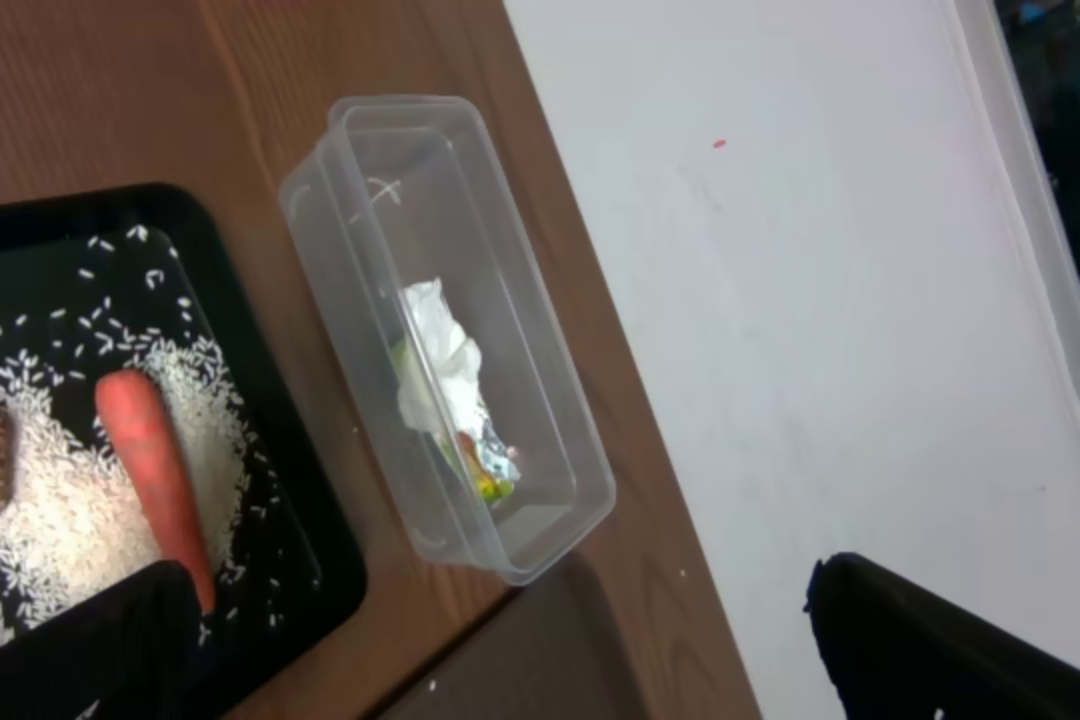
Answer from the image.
- What is the length of the carrot at its widest or tallest, whichever is longer (metres)? Digits only.
= 0.133
